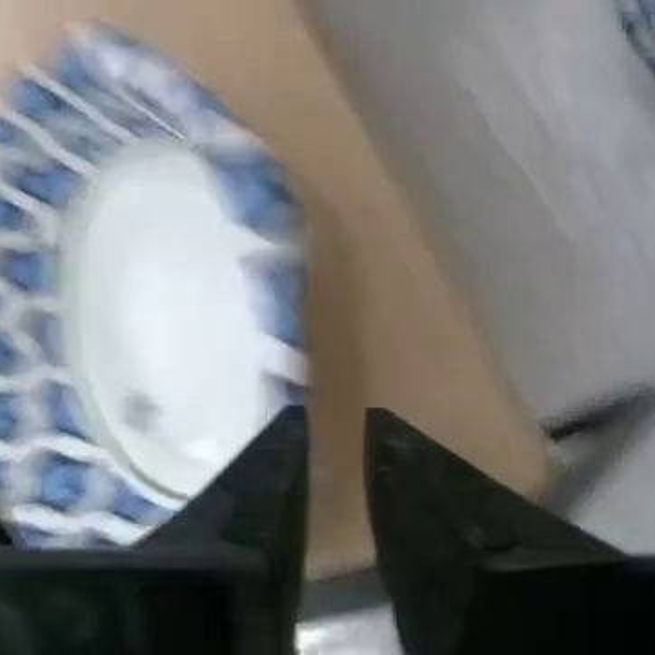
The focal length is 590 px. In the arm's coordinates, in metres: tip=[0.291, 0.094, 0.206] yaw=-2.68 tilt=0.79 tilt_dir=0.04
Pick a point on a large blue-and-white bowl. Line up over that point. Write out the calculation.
Large blue-and-white bowl: at (106, 99)
Spot straight below the gripper: (474, 391)
Error right in the image ≈ -0.099 m
Error up in the image ≈ 0.085 m
Image right, in the arm's axes = (cos(yaw), sin(yaw)) = (cos(-2.68), sin(-2.68)) = (-0.895, -0.445)
Image up, in the arm's axes = (-sin(yaw), cos(yaw)) = (0.445, -0.895)
Move = error right × image right + error up × image up = -0.099 × (-0.895, -0.445) + 0.085 × (0.445, -0.895) = (0.126, -0.032) m
Target = tip + move = (0.291, 0.094) + (0.126, -0.032) = (0.417, 0.062) m
Length of the move = √(0.126² + (-0.032)²) = 0.130 m
Lined up to begin with (within 0.02 m)? 0.130 ≥ 0.02, so no
